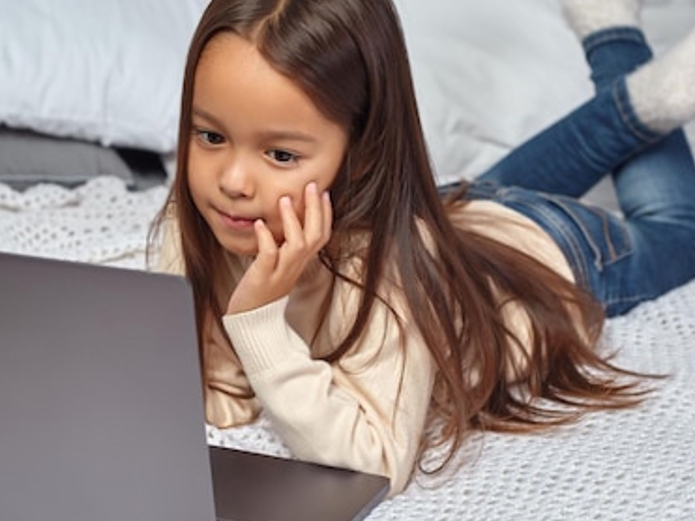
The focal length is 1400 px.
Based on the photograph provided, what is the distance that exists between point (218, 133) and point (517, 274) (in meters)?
0.37

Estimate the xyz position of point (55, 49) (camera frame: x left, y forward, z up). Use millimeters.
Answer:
(367, 1745, 265)

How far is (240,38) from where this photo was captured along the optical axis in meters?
1.04

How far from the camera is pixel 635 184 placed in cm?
170

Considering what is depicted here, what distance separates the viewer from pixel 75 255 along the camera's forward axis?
57.7 inches

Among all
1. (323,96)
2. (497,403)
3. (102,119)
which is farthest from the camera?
(102,119)

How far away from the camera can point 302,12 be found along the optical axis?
104 cm

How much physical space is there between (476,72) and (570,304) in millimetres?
595

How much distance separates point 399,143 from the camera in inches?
43.7

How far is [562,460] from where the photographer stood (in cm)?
113

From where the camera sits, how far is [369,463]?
1.08m

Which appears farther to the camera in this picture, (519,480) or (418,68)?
(418,68)

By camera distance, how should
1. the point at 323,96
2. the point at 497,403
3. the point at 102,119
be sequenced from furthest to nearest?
the point at 102,119
the point at 497,403
the point at 323,96

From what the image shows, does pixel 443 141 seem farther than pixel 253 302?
Yes

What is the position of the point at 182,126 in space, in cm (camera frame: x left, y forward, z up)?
(13, 109, 10)

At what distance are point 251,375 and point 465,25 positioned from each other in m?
0.99

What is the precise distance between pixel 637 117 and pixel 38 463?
1.02 metres

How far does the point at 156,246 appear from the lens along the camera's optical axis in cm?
136

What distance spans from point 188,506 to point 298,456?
0.31m

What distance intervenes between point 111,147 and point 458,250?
765mm

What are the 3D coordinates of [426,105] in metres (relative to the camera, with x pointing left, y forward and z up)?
(-0.10, 1.81, 0.20)

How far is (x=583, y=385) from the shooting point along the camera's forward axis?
127 centimetres

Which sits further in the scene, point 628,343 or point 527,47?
point 527,47
